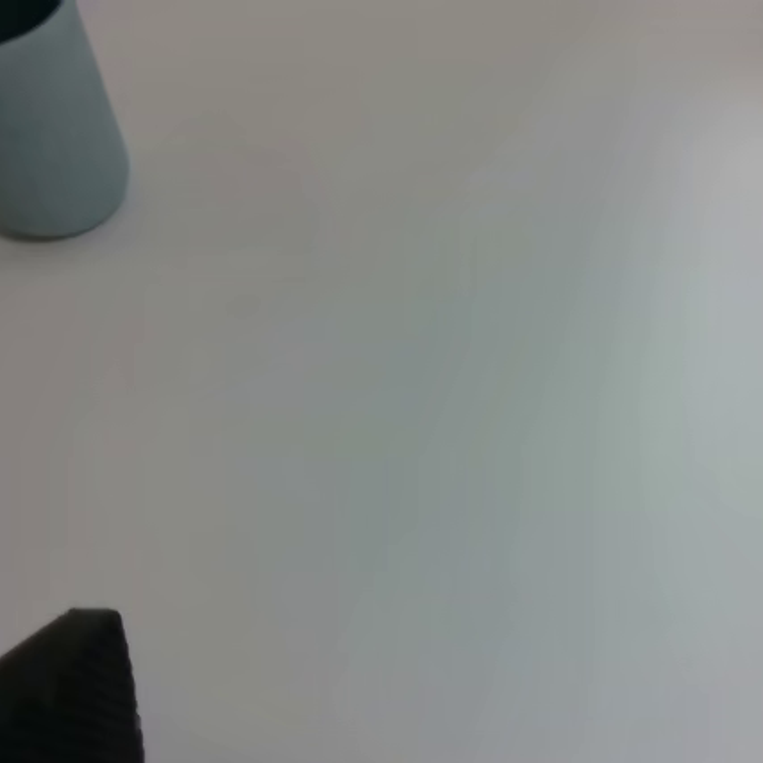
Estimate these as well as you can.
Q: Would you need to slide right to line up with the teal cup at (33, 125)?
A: No
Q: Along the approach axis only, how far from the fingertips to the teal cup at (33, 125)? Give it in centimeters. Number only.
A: 33.5
